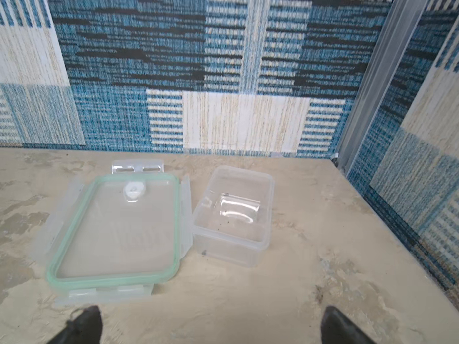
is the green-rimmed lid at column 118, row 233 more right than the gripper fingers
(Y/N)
N

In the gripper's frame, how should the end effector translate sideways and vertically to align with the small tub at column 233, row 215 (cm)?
Right by 2.8 cm and down by 8.3 cm

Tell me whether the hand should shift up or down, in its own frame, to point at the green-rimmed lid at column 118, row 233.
Down

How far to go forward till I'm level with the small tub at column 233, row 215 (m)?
Around 0.221 m

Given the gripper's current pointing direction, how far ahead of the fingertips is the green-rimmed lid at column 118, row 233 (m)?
Around 0.179 m

